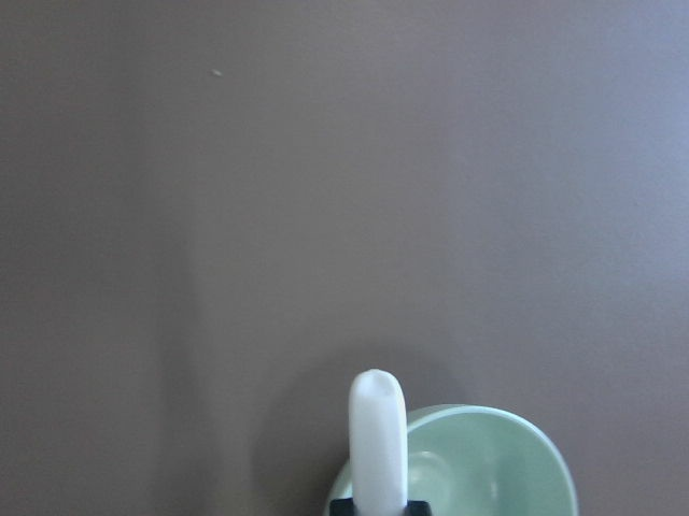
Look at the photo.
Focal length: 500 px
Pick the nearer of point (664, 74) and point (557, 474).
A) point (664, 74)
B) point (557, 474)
B
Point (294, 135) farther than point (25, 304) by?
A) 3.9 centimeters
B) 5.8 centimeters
A
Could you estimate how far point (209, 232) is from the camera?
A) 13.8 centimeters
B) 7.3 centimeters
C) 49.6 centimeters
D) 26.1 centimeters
D
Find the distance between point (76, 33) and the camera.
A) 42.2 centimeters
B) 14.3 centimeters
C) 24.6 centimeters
C
